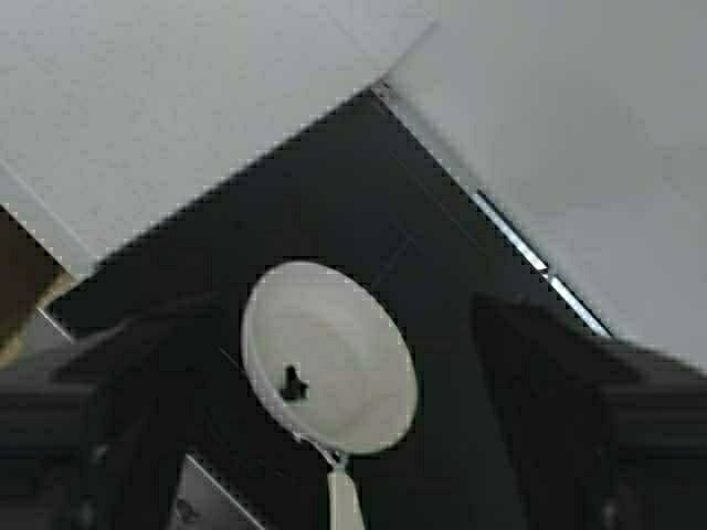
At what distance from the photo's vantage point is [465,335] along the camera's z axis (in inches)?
31.40

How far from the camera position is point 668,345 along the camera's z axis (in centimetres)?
103.5

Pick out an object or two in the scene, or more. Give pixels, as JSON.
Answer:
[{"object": "pan", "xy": [331, 353]}]
